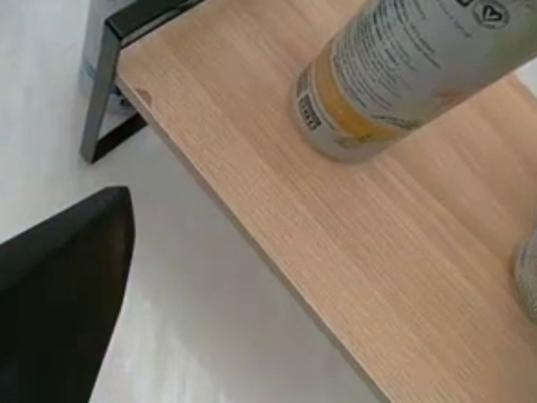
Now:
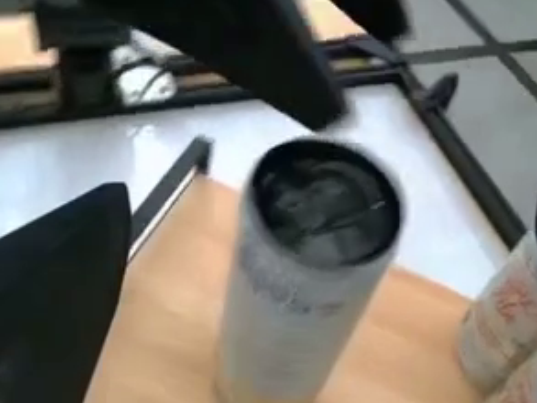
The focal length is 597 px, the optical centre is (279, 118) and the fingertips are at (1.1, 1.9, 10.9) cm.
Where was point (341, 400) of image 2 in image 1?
[419, 157]
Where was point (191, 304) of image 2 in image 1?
[320, 14]
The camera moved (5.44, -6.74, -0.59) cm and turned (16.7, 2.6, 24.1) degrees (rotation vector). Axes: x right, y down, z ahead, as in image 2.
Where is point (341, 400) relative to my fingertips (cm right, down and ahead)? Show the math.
Match in image 1: (419, 157)
Lens distortion: small
With the camera's turn undone = (419, 157) rotated by (-16.7, -2.6, -24.1) degrees = (438, 274)
Shift in y = 274 - 400 = -126 px
Pixels from centre = 274 - 118 = 156 px
Depth = (focal length * move down - pixels from centre * move ahead) / shift = (597 * (-6.74) - 156 * (-0.59)) / (-126) = (-4023.78 - (-92.04)) / (-126) = -3931.74 / (-126) = 31.2 cm
Right of the camera = (x - centre x) * depth / focal length = (341 - 279) * 31.2 / 597 = 3.2 cm
Down from the camera = (y - centre y) * depth / focal length = (400 - 118) * 31.2 / 597 = 14.7 cm
From the fingertips = (right, down, depth) - fingertips = (3.2, 14.7, 31.2) - (1.1, 1.9, 10.9) = (2.1, 12.8, 20.3) cm
Would closing now pinch that exact spot? no
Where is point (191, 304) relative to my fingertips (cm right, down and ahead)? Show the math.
Match in image 1: (320, 14)
Lens distortion: small
With the camera's turn undone = (320, 14) rotated by (-16.7, -2.6, -24.1) degrees = (284, 182)
Shift in y = 182 - 304 = -122 px
Pixels from centre = 182 - 118 = 64 px
Depth = (focal length * move down - pixels from centre * move ahead) / shift = (597 * (-6.74) - 64 * (-0.59)) / (-122) = (-4023.78 - (-37.76)) / (-122) = -3986.02 / (-122) = 32.7 cm
Right of the camera = (x - centre x) * depth / focal length = (191 - 279) * 32.7 / 597 = -4.8 cm
Down from the camera = (y - centre y) * depth / focal length = (304 - 118) * 32.7 / 597 = 10.2 cm
From the fingertips = (right, down, depth) - fingertips = (-4.8, 10.2, 32.7) - (1.1, 1.9, 10.9) = (-5.9, 8.3, 21.8) cm
Would closing now pinch that exact spot? no
